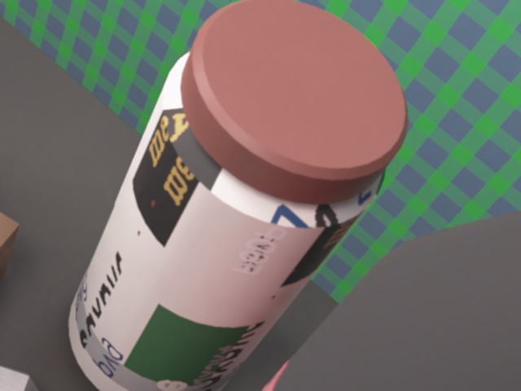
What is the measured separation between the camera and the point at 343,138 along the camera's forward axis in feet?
0.77

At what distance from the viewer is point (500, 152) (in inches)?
27.87

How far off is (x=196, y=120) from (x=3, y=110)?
18.3cm

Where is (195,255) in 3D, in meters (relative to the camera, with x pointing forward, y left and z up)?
(0.255, 0.017, -0.016)

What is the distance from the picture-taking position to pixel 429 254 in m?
0.16

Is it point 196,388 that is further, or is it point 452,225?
point 452,225

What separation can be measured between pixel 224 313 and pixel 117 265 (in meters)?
0.04

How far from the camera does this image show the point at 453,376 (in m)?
0.14

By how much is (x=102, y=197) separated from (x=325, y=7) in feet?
1.27

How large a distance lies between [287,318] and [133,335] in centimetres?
10.0

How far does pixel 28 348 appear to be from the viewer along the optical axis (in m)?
0.34

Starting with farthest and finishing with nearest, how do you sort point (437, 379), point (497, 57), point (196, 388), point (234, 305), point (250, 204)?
point (497, 57) > point (196, 388) > point (234, 305) > point (250, 204) > point (437, 379)

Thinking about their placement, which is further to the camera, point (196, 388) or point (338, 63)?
point (196, 388)

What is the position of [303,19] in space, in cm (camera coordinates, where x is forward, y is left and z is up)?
(25.4, -1.1, 4.7)

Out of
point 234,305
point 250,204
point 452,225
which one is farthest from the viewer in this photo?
point 452,225

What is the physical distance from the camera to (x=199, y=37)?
0.782ft

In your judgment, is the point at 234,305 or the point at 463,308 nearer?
the point at 463,308

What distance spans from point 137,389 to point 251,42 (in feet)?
0.45

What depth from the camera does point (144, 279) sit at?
0.906ft

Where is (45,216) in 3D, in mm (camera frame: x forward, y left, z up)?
(370, 84, -8)

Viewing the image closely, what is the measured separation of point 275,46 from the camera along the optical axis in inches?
9.62

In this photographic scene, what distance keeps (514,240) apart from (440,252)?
0.61 inches

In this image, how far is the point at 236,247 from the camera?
247 mm
